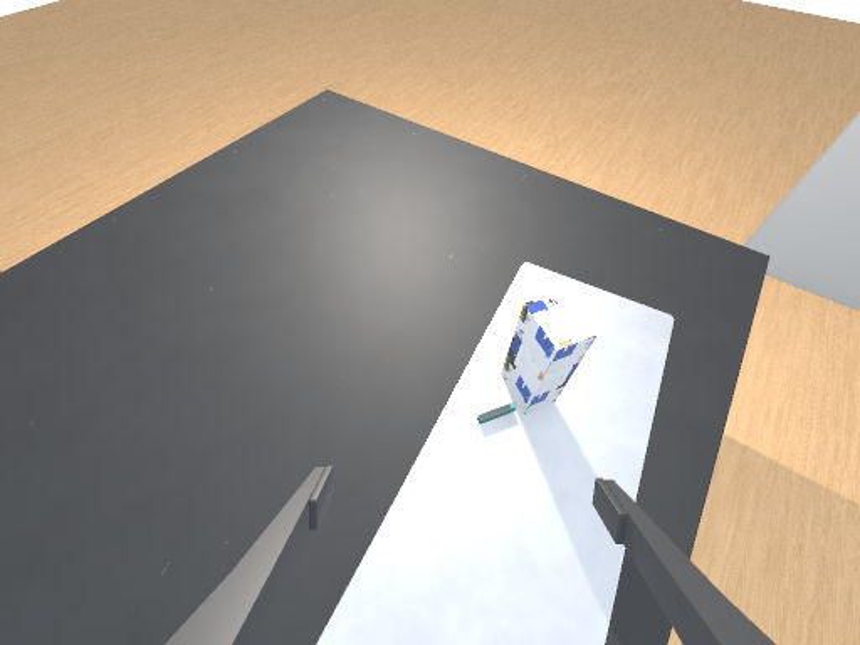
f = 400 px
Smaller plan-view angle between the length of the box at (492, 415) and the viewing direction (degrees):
68
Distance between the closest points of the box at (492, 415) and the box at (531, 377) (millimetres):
10
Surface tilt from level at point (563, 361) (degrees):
90
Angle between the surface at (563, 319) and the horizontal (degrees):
0
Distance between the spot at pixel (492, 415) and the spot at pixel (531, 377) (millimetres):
80
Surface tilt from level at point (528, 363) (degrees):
90
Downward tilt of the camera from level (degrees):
55
